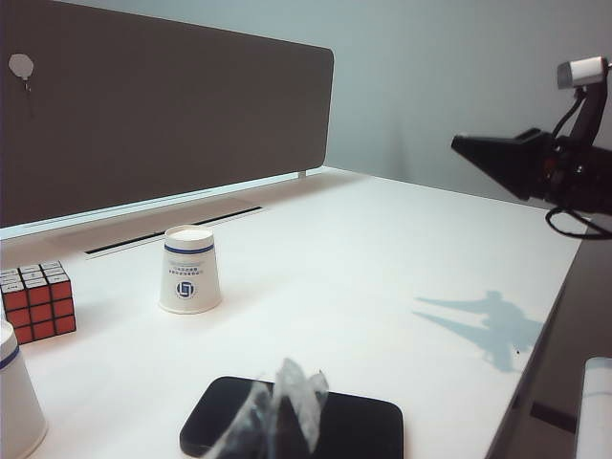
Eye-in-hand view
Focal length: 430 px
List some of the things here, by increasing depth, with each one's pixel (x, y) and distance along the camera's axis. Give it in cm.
white paper cup: [23, 425]; 29.7 cm
black smartphone: [353, 426]; 34.0 cm
red Rubik's cube: [37, 301]; 41.7 cm
white paper cup: [189, 278]; 48.6 cm

